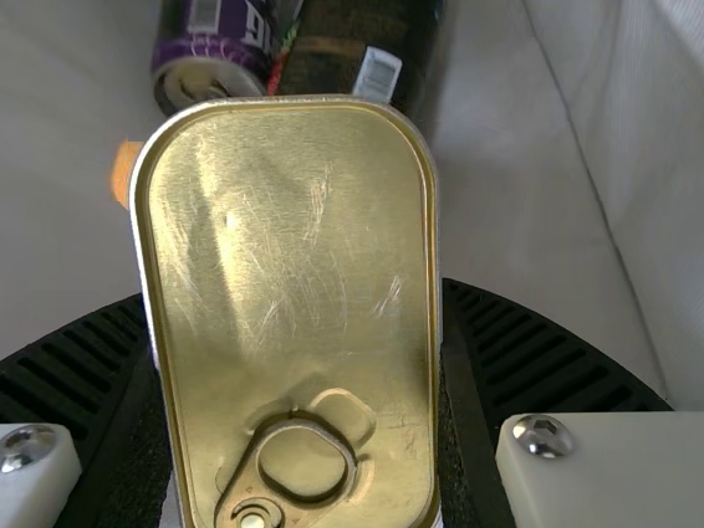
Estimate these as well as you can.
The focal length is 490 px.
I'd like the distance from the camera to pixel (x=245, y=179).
Maybe 0.086 meters.
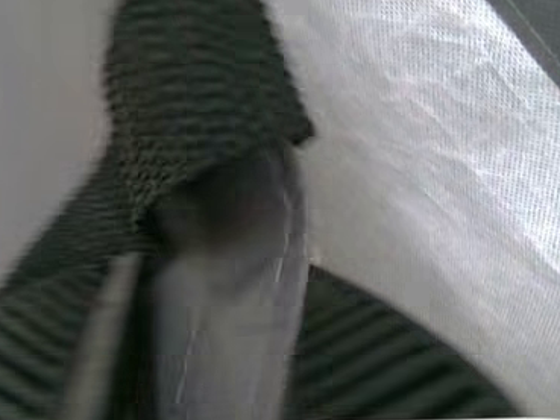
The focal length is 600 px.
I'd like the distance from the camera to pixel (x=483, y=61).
Maybe 0.201 meters.
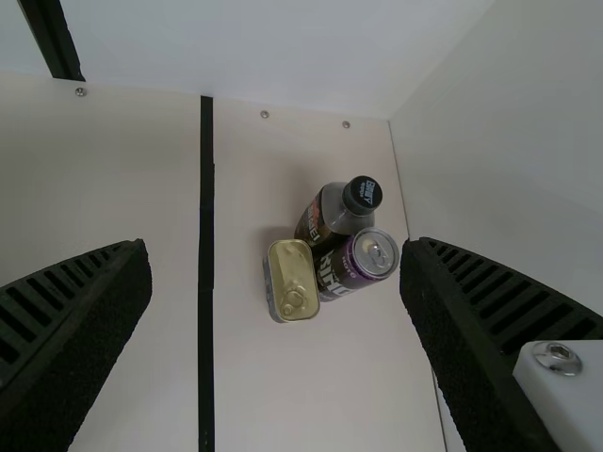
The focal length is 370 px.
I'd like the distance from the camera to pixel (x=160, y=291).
Maybe 0.446 meters.
